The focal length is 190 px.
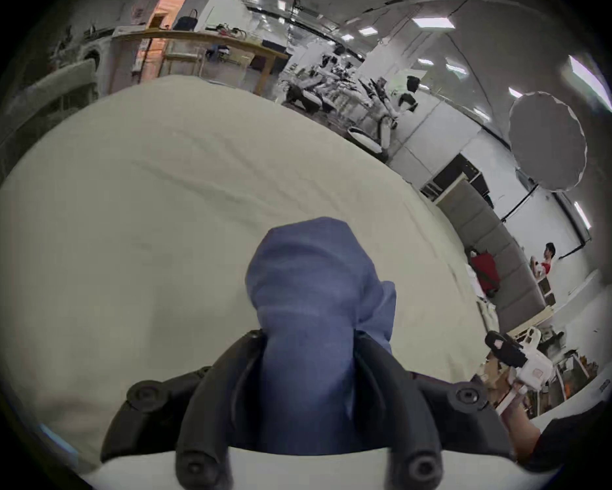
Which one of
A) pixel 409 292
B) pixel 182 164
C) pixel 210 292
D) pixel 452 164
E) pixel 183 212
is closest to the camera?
pixel 210 292

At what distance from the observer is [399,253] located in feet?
1.329

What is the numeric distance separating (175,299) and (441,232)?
1.090 m

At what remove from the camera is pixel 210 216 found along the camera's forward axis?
215 mm

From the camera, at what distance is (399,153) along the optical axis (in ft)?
9.584

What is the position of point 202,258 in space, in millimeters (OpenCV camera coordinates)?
(-111, 15, 180)

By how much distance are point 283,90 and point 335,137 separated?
3.156 m

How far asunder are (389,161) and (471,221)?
2620 millimetres

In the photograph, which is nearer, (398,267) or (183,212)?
(183,212)

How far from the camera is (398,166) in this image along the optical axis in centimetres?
294.4

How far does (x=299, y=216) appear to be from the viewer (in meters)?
0.300

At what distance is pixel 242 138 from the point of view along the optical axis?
374 millimetres

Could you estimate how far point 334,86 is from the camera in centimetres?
340.8

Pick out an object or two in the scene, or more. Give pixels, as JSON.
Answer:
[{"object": "blue shirt", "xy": [311, 297]}]

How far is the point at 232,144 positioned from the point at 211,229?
0.782ft

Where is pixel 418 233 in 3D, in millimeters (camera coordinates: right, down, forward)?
(387, -39, 570)

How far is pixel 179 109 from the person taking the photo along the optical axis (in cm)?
33.8

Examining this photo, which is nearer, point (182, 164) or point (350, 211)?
point (182, 164)
